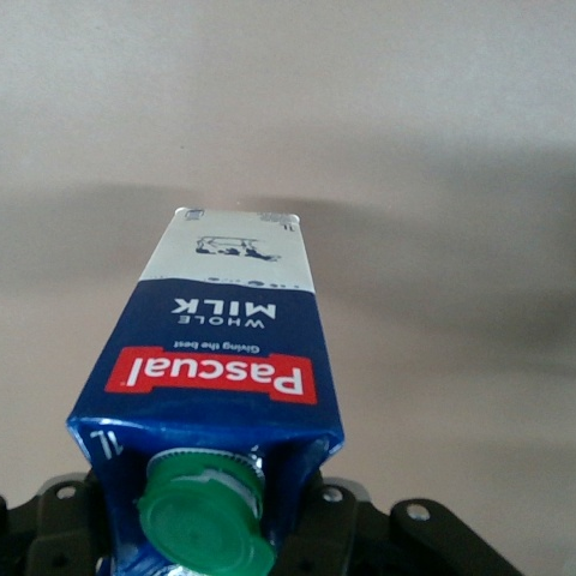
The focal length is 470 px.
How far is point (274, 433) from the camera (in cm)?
11.2
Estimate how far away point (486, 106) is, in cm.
38.3
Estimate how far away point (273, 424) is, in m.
0.113
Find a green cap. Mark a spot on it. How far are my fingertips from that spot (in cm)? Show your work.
Where the fingertips would meet: pixel (212, 469), depth: about 16.4 cm
Green cap: pixel (202, 501), depth: about 10.7 cm
Forward = object depth - fingertip depth = 10.7 - 16.4 = -5.7 cm
Right of the fingertips: about 0.1 cm
Down from the fingertips: about -1.4 cm
Total distance = sqrt(forward^2 + right^2 + down^2) = sqrt((-5.7)^2 + 0.1^2 + (-1.4)^2) = 5.9 cm
